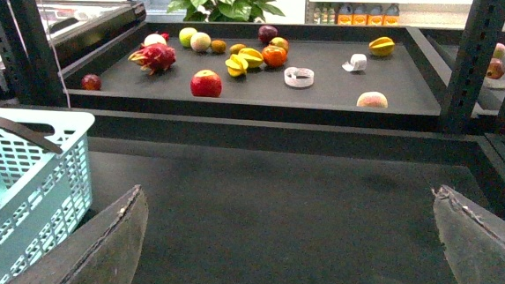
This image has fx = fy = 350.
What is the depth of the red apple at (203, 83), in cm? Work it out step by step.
Actual size ≈ 9.3 cm
Endpoints: (190, 83), (221, 83)
Size in the image = 221 − 190 = 31 px
Distance = focal length × actual size / size in the image = 350 × 9.3 / 31 = 105.0 cm
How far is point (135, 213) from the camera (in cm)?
8.9
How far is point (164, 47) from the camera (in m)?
1.284
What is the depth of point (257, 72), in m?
1.252
